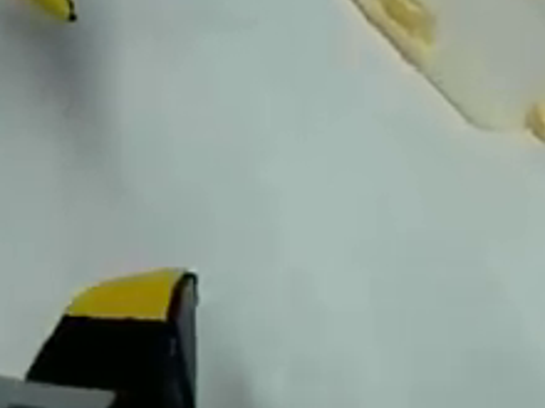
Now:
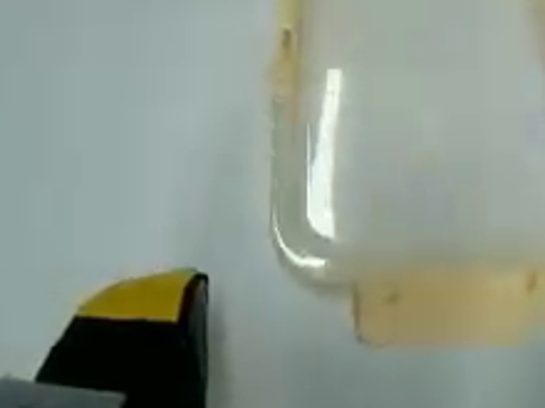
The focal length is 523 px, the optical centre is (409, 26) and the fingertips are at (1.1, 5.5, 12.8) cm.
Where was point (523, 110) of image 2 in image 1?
[524, 19]
